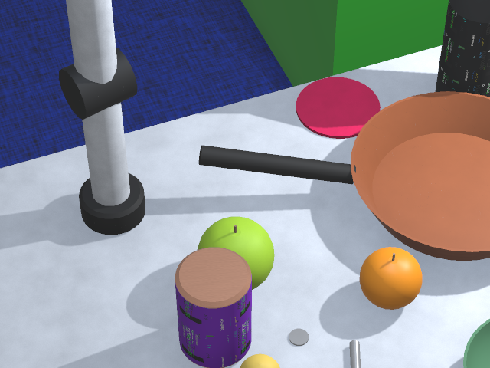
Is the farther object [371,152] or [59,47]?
[59,47]

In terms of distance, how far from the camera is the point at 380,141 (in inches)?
57.89

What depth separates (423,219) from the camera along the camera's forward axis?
4.635 feet

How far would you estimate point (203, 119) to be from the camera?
1.524m

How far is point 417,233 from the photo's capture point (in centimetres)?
139.9

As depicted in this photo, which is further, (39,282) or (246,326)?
(39,282)

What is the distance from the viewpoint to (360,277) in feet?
4.328

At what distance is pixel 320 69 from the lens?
264.9 centimetres

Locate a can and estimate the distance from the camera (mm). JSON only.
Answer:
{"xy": [214, 307], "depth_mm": 1207}

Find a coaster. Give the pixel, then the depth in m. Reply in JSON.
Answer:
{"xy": [336, 106], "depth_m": 1.531}

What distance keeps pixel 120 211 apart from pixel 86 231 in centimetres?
5.3

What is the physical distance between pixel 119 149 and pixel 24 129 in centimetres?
148.7

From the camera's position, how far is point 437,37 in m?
2.627

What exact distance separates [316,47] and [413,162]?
119.2cm

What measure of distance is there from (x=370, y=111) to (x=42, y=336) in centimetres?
48.2

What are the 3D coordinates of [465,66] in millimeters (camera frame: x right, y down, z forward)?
(252, -134, 1463)

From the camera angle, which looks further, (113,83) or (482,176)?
(482,176)

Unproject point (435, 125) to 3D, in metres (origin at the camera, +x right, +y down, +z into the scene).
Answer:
(0.223, -0.069, 1.498)

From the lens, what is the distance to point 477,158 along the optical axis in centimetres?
147.4
